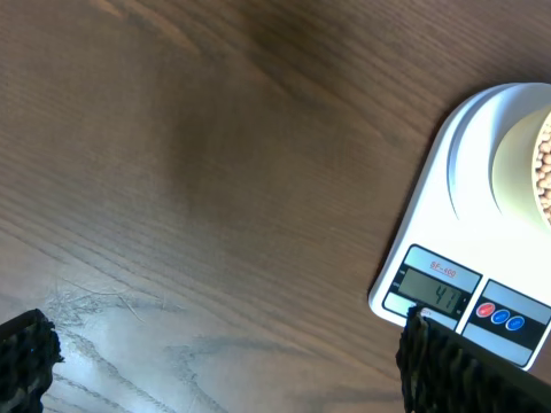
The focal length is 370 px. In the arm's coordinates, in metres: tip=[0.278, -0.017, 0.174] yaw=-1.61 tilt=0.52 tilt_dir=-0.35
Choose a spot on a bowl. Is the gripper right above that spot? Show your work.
Bowl: at (515, 158)
Where the gripper would land: (187, 262)
Offset right in the picture ≈ 0.207 m
Offset up in the picture ≈ 0.073 m
Picture right, in the arm's axes = (cos(yaw), sin(yaw)) = (cos(-1.61), sin(-1.61)) = (-0.039, -0.999)
Picture up, in the arm's axes = (-sin(yaw), cos(yaw)) = (0.999, -0.039)
Move = offset right × picture right + offset up × picture up = 0.207 × (-0.039, -0.999) + 0.073 × (0.999, -0.039) = (0.065, -0.210) m
New position = tip + move = (0.278, -0.017) + (0.065, -0.210) = (0.343, -0.227) m
Distance to move = √(0.065² + (-0.210)²) = 0.220 m
Lined up (within 0.02 m)? 0.220 ≥ 0.02, so no
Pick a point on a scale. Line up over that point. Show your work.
Scale: at (474, 267)
Where the gripper would land: (187, 262)
Offset right in the picture ≈ 0.219 m
Offset up in the picture ≈ -0.003 m
Picture right, in the arm's axes = (cos(yaw), sin(yaw)) = (cos(-1.61), sin(-1.61)) = (-0.039, -0.999)
Picture up, in the arm's axes = (-sin(yaw), cos(yaw)) = (0.999, -0.039)
Move = offset right × picture right + offset up × picture up = 0.219 × (-0.039, -0.999) + (-0.003) × (0.999, -0.039) = (-0.012, -0.219) m
New position = tip + move = (0.278, -0.017) + (-0.012, -0.219) = (0.266, -0.236) m
Distance to move = √((-0.012)² + (-0.219)²) = 0.219 m
Already lined up (within 0.02 m)? 0.219 ≥ 0.02, so no
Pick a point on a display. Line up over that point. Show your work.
Display: at (420, 287)
Where the gripper would land: (187, 262)
Offset right in the picture ≈ 0.176 m
Offset up in the picture ≈ -0.018 m
Picture right, in the arm's axes = (cos(yaw), sin(yaw)) = (cos(-1.61), sin(-1.61)) = (-0.039, -0.999)
Picture up, in the arm's axes = (-sin(yaw), cos(yaw)) = (0.999, -0.039)
Move = offset right × picture right + offset up × picture up = 0.176 × (-0.039, -0.999) + (-0.018) × (0.999, -0.039) = (-0.025, -0.175) m
New position = tip + move = (0.278, -0.017) + (-0.025, -0.175) = (0.253, -0.192) m
Distance to move = √((-0.025)² + (-0.175)²) = 0.177 m
Already lined up (within 0.02 m)? 0.177 ≥ 0.02, so no
